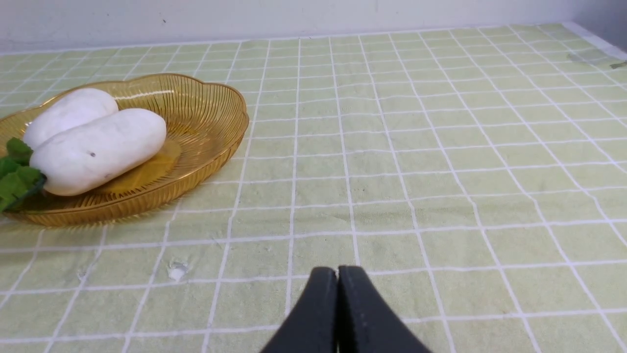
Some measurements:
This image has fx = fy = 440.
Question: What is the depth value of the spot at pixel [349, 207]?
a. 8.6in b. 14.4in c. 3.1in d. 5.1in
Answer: b.

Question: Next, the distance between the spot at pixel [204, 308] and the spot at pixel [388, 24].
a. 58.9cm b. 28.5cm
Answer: a.

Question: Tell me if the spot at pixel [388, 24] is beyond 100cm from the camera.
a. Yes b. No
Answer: b.

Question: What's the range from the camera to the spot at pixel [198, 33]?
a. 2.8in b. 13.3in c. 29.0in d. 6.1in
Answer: c.

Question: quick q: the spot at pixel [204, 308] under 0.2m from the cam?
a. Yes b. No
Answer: b.

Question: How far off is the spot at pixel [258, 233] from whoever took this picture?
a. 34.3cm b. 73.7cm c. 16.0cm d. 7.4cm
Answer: a.

